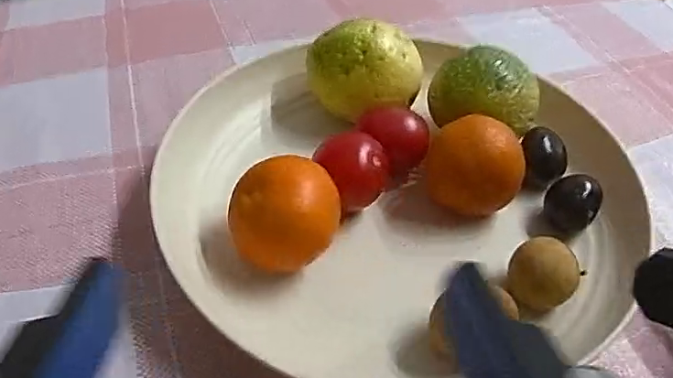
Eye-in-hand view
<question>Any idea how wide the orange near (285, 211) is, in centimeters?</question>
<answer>roughly 4.0 cm</answer>
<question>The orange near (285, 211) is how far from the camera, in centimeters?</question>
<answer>roughly 17.9 cm</answer>
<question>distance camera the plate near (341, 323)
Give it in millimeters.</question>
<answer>roughly 182 mm</answer>
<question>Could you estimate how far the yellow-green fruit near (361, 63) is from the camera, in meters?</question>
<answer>roughly 0.238 m</answer>
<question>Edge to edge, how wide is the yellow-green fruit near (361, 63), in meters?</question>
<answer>roughly 0.050 m</answer>
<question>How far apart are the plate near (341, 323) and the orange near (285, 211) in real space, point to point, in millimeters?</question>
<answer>roughly 44 mm</answer>
